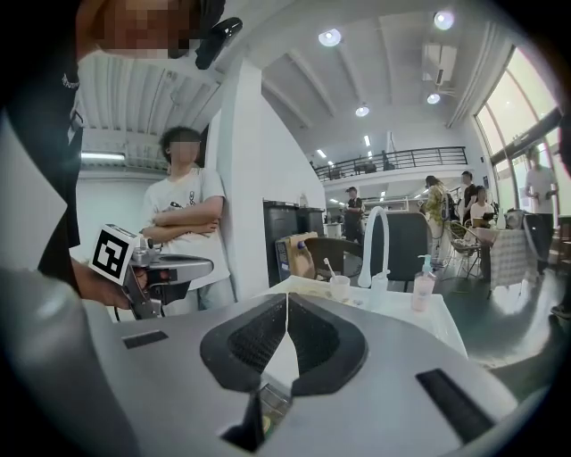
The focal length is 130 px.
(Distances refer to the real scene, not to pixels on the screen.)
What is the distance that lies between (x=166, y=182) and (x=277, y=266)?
41.43 inches

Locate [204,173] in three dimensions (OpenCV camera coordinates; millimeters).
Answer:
(-470, -317, 688)

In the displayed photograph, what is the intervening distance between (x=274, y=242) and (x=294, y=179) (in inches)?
81.28

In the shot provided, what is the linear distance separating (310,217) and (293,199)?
101.6 centimetres

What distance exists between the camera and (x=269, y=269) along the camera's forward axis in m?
1.197

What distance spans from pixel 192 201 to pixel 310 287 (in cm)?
75.8

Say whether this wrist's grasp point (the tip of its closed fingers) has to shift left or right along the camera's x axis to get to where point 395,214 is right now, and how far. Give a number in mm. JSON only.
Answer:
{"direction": "right", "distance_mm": 599}

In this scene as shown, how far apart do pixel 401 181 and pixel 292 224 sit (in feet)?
17.654

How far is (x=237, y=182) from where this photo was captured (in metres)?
0.734

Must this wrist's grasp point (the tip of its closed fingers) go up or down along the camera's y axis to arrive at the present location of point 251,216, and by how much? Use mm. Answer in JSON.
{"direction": "up", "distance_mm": 125}

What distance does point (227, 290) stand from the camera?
0.711 m

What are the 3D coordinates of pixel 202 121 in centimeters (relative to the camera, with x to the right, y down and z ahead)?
(-115.9, -149.3, 143.1)

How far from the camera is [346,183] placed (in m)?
5.331

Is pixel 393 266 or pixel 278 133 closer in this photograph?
pixel 393 266

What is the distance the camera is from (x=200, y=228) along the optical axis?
62.8 centimetres

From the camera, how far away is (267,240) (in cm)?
123.2

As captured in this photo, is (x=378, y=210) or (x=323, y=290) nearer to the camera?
(x=378, y=210)

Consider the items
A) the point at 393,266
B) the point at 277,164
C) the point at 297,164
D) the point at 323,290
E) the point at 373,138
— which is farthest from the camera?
the point at 373,138

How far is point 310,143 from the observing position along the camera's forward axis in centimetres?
593.2

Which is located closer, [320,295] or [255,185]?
[320,295]

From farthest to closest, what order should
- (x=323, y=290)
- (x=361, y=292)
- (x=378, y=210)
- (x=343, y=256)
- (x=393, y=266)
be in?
(x=343, y=256), (x=393, y=266), (x=323, y=290), (x=361, y=292), (x=378, y=210)

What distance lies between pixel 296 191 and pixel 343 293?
2659mm

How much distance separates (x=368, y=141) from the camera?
453.3 centimetres

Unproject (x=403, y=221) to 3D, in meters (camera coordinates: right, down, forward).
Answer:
(0.634, -0.034, 0.592)

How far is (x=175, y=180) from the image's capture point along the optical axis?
2.080 feet

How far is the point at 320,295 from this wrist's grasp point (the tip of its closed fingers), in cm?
51.1

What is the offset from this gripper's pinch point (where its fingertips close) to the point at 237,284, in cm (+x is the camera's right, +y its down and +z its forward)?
(-27.2, 27.4, 62.6)
